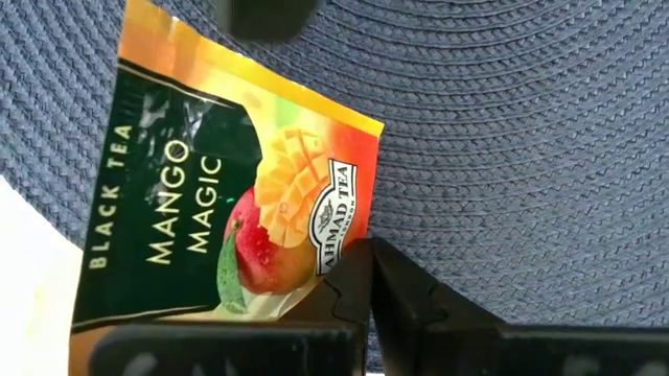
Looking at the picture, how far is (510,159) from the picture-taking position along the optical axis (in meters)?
0.102

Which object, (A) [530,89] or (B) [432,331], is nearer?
(B) [432,331]

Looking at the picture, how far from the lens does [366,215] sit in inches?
3.85

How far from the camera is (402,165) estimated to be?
3.95 inches

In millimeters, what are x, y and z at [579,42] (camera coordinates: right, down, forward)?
(75, -47, 105)

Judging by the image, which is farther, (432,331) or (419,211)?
(419,211)

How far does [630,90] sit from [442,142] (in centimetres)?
6.3

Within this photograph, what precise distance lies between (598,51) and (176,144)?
12.6 centimetres

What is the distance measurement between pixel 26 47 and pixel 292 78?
7.6 cm

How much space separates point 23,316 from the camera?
0.313 ft

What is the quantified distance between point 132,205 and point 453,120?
88 millimetres

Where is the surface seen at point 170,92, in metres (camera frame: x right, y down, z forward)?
(-0.037, -0.022, 0.074)

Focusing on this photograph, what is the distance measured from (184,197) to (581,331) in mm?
76

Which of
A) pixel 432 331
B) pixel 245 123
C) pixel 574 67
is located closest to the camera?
pixel 432 331

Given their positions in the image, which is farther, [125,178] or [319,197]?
[319,197]

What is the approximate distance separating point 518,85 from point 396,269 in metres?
0.070

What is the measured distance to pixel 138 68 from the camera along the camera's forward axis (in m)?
0.070

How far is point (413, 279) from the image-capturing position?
0.075 metres

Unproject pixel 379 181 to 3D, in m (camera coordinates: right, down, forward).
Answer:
(0.012, -0.003, 0.099)

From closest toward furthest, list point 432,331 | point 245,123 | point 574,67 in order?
point 432,331 < point 245,123 < point 574,67

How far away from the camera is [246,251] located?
8.6 centimetres

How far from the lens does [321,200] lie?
0.093 meters

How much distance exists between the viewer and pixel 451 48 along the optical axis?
0.336ft
